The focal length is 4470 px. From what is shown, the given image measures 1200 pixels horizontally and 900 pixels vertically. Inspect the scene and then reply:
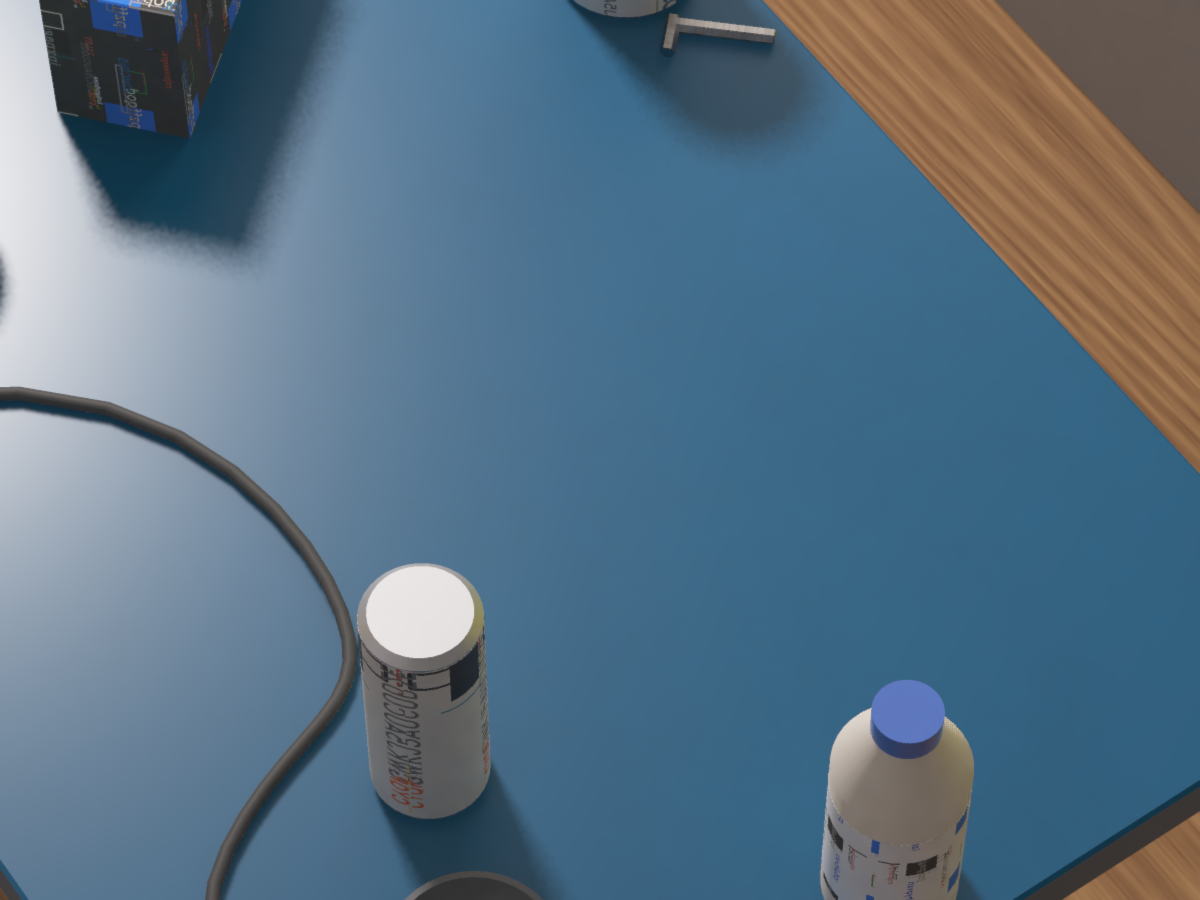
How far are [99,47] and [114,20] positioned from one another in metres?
0.025

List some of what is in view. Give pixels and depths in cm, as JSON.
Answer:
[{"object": "can", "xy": [425, 690], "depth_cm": 186.2}, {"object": "bottle", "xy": [897, 801], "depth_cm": 183.6}]

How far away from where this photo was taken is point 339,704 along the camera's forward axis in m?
1.985

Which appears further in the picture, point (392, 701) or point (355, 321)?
point (355, 321)

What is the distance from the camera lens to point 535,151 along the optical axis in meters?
2.164

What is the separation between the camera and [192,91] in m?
2.153

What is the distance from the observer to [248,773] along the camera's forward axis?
6.468 ft

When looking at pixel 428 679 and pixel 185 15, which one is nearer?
pixel 428 679

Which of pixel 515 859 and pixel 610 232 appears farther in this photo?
pixel 610 232

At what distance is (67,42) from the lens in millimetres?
2127

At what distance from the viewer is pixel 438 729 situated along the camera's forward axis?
1.890m

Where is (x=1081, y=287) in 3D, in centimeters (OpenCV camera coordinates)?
(33.9, -11.5, 314.8)

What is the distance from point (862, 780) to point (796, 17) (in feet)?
4.969

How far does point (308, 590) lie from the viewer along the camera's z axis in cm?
202.4

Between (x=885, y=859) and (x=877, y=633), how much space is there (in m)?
0.171

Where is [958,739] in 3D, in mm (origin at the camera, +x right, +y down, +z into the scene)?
(149, 120, 1853)

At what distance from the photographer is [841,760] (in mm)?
1851

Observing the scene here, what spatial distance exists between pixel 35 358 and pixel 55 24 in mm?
160
